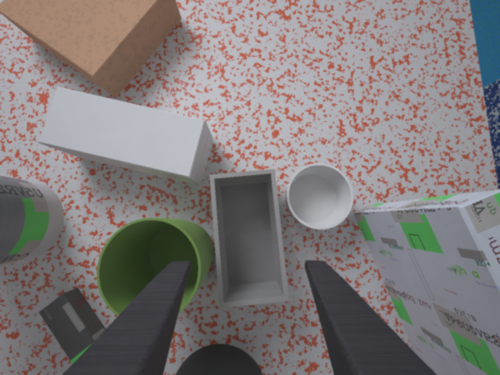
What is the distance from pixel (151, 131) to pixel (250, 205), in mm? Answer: 92
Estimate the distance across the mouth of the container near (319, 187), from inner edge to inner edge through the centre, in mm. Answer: 45
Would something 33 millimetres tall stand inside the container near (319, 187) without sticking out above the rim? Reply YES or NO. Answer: NO
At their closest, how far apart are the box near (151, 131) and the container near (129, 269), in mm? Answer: 29
